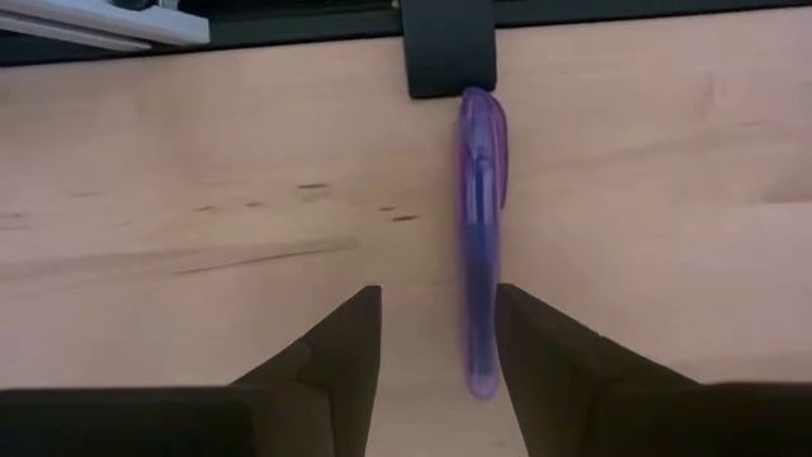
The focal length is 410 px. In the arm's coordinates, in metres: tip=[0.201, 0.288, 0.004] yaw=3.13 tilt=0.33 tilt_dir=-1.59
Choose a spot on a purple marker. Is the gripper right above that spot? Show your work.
Purple marker: pixel (481, 229)
Spot straight below the gripper: (437, 290)
Offset right in the picture ≈ 0.012 m
Offset up in the picture ≈ 0.019 m
Picture right, in the arm's axes = (cos(yaw), sin(yaw)) = (cos(3.13), sin(3.13)) = (-1.000, 0.012)
Picture up, in the arm's axes = (-sin(yaw), cos(yaw)) = (-0.012, -1.000)
Move = offset right × picture right + offset up × picture up = 0.012 × (-1.000, 0.012) + 0.019 × (-0.012, -1.000) = (-0.012, -0.019) m
Target = tip + move = (0.201, 0.288) + (-0.012, -0.019) = (0.189, 0.269) m
Length of the move = √((-0.012)² + (-0.019)²) = 0.022 m
Lined up (within 0.02 m)? 0.022 ≥ 0.02, so no
